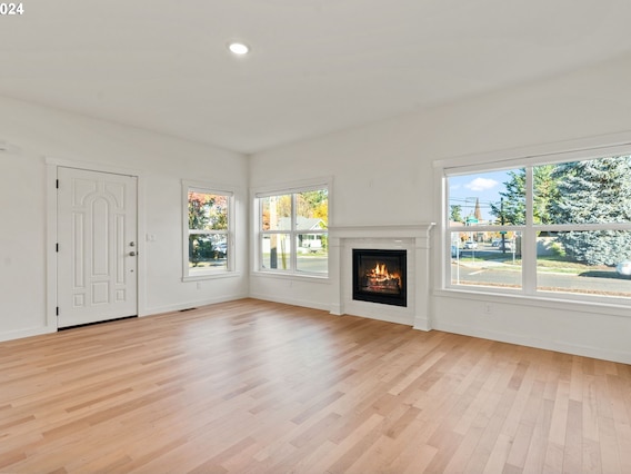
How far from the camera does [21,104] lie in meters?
4.36

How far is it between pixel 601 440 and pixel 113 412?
3.13m

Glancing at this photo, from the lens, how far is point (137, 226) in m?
5.39

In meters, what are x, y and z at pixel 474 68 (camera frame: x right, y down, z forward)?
(1.60, -1.68, 3.38)

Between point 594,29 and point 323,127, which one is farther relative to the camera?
point 323,127

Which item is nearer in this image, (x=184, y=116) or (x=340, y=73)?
(x=340, y=73)

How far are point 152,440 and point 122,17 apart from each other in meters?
2.96

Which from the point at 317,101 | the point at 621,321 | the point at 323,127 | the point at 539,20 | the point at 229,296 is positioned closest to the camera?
the point at 539,20

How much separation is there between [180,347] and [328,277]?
2.56 meters

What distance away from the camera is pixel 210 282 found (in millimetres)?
6327

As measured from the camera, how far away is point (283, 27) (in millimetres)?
2772

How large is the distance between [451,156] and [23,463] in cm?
464

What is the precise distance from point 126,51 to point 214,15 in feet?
3.52

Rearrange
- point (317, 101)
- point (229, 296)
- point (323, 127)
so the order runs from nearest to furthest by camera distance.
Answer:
point (317, 101)
point (323, 127)
point (229, 296)

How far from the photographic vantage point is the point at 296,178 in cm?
607

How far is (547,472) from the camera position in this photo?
1729 millimetres

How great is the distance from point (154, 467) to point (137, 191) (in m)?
4.44

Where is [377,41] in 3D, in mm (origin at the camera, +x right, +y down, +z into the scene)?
(534, -1676, 2948)

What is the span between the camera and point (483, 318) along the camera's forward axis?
4036 mm

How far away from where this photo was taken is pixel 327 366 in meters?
3.21

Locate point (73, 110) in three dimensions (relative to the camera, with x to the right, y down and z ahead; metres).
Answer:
(-3.17, -1.66, 4.68)

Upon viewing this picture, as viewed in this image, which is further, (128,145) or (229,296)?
(229,296)

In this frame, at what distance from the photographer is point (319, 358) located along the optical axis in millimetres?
3415
